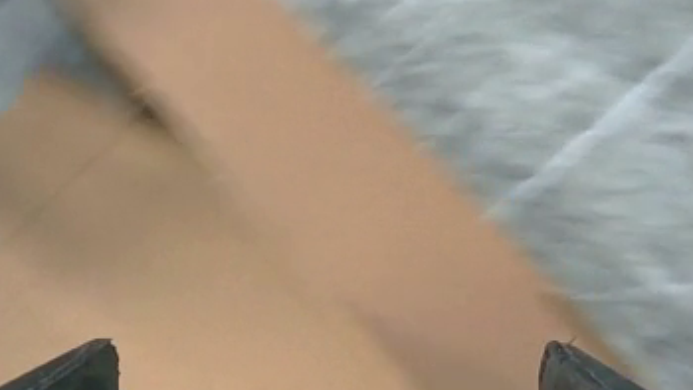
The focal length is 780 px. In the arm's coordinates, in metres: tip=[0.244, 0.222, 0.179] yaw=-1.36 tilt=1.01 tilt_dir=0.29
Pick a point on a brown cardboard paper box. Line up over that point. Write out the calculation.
Brown cardboard paper box: at (228, 238)
Going straight down, the gripper lands at: (399, 365)
Error right in the image ≈ -0.071 m
Error up in the image ≈ 0.053 m
Image right, in the arm's axes = (cos(yaw), sin(yaw)) = (cos(-1.36), sin(-1.36)) = (0.209, -0.978)
Image up, in the arm's axes = (-sin(yaw), cos(yaw)) = (0.978, 0.209)
Move = error right × image right + error up × image up = -0.071 × (0.209, -0.978) + 0.053 × (0.978, 0.209) = (0.037, 0.081) m
Target = tip + move = (0.244, 0.222) + (0.037, 0.081) = (0.281, 0.303) m
Length of the move = √(0.037² + 0.081²) = 0.089 m
Lined up to begin with (within 0.02 m)? 0.089 ≥ 0.02, so no
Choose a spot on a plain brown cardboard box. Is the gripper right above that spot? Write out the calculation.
Plain brown cardboard box: at (321, 165)
Going straight down, the gripper lands at: (399, 365)
Error right in the image ≈ -0.014 m
Error up in the image ≈ 0.058 m
Image right, in the arm's axes = (cos(yaw), sin(yaw)) = (cos(-1.36), sin(-1.36)) = (0.209, -0.978)
Image up, in the arm's axes = (-sin(yaw), cos(yaw)) = (0.978, 0.209)
Move = error right × image right + error up × image up = -0.014 × (0.209, -0.978) + 0.058 × (0.978, 0.209) = (0.054, 0.026) m
Target = tip + move = (0.244, 0.222) + (0.054, 0.026) = (0.298, 0.248) m
Length of the move = √(0.054² + 0.026²) = 0.060 m
Lined up (within 0.02 m)? 0.060 ≥ 0.02, so no
